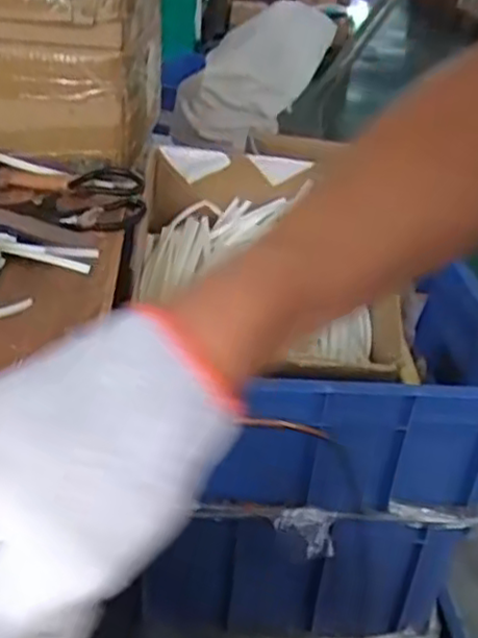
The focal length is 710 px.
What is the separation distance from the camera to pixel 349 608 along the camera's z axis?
0.96 meters

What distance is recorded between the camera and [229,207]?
111.6 cm

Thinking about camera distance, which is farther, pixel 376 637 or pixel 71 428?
pixel 376 637

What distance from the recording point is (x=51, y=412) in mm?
205

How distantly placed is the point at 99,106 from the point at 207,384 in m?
0.86

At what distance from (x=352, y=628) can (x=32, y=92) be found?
0.88m

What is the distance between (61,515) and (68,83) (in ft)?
2.96

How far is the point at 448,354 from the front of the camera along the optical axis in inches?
40.95

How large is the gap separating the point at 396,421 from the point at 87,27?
64.9 centimetres

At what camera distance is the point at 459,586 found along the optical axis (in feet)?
4.62

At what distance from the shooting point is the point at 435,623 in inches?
40.09

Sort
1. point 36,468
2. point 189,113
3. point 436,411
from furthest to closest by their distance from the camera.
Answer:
point 189,113, point 436,411, point 36,468

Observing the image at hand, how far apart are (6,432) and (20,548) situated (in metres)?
0.03

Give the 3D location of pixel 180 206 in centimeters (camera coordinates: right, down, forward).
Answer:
(-9.1, -17.5, 109.9)

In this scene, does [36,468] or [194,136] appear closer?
[36,468]

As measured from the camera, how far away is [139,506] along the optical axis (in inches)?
8.19

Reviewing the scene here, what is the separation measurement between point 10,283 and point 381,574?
59.9cm

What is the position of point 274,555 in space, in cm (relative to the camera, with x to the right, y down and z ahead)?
(4.2, 28.4, 86.4)

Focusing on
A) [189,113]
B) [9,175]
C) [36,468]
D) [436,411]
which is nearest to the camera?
[36,468]

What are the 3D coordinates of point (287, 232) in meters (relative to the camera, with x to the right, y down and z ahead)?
(0.017, -0.029, 0.242)

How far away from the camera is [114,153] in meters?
1.03

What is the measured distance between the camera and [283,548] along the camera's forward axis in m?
0.85

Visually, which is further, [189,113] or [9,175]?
[189,113]
